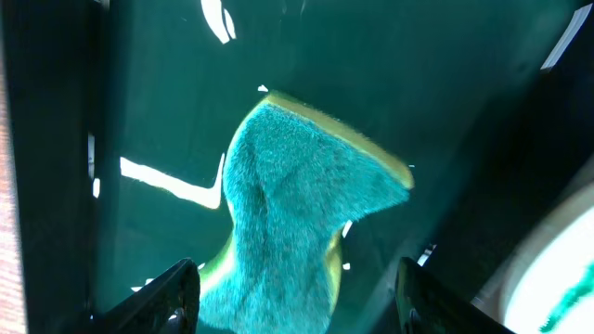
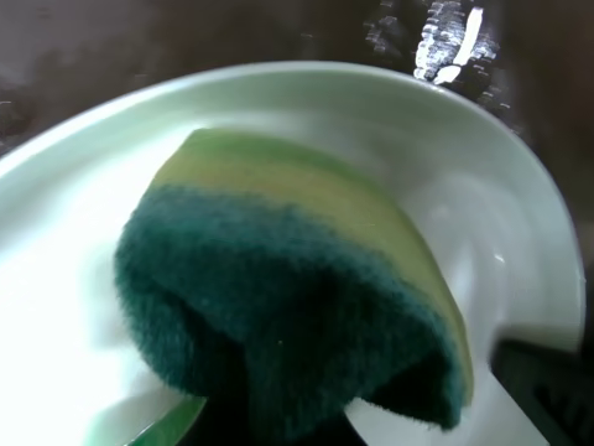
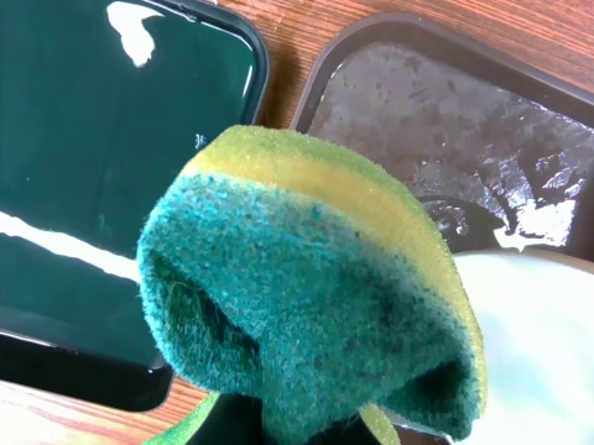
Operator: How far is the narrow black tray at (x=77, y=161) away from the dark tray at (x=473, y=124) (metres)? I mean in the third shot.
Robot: About 0.25 metres.
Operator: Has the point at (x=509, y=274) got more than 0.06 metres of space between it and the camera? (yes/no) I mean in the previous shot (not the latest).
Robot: Yes.
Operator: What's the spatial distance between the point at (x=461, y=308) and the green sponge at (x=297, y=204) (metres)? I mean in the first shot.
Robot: About 0.07 metres.
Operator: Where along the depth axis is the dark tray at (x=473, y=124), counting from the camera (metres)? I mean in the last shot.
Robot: About 0.25 metres.
